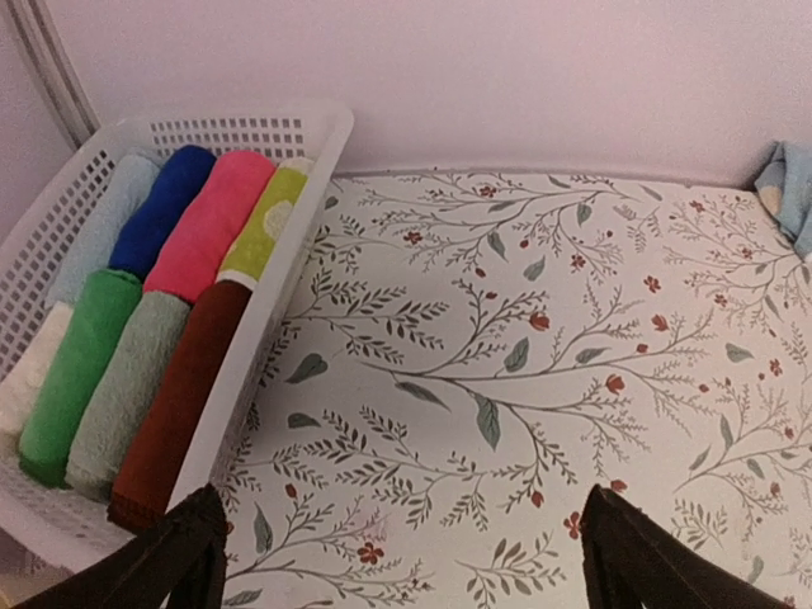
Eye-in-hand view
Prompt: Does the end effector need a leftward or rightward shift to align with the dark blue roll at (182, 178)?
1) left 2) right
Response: 1) left

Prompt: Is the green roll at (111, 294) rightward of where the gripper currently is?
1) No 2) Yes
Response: 1) No

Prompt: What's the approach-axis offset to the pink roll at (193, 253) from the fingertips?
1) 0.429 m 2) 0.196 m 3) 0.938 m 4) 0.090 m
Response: 2) 0.196 m

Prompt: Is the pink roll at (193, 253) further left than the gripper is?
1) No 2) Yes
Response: 2) Yes

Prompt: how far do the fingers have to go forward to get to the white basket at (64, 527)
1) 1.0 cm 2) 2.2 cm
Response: 2) 2.2 cm

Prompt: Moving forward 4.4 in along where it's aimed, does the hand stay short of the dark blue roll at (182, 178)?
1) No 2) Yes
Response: 2) Yes

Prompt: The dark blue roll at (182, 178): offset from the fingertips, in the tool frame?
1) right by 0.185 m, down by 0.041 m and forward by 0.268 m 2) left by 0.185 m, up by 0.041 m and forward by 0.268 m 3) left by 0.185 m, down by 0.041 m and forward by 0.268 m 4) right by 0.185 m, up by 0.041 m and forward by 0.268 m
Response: 2) left by 0.185 m, up by 0.041 m and forward by 0.268 m

